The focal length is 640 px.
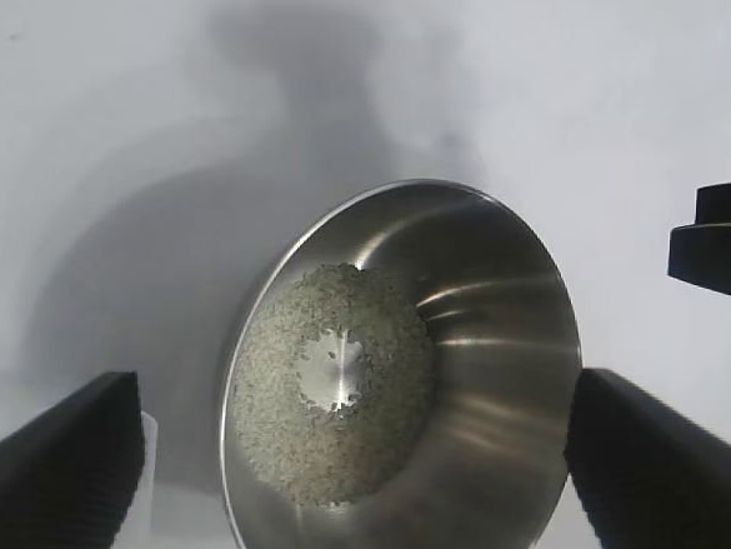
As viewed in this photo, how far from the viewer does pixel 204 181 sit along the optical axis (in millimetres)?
346

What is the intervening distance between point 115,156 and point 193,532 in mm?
199

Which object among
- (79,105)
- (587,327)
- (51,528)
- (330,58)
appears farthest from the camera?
(587,327)

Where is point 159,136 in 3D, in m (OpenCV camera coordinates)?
(-0.107, -0.071, 0.334)

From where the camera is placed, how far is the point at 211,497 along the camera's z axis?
0.350 meters

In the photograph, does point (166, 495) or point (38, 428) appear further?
point (166, 495)

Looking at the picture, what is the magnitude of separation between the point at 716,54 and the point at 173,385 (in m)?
0.571

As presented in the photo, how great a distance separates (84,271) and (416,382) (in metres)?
0.208

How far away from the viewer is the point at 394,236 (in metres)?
0.376

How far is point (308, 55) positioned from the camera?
0.379 m

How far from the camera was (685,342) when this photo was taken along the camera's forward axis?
0.576 metres

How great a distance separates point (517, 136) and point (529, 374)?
7.36 inches

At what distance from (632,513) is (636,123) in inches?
19.86

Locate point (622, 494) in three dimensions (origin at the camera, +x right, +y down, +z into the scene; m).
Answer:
(0.041, 0.035, 0.104)

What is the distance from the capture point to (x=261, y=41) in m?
0.364

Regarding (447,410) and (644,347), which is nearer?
(447,410)

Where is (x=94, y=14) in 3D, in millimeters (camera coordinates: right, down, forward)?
(-133, -128, 316)

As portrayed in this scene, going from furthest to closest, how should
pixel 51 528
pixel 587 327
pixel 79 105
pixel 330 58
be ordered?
pixel 587 327, pixel 330 58, pixel 79 105, pixel 51 528

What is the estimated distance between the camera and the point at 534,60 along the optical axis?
48.0cm

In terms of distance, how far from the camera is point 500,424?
1.235 ft

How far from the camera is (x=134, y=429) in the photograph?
0.118 m

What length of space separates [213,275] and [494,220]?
15.2 cm

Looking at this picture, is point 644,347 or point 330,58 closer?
point 330,58
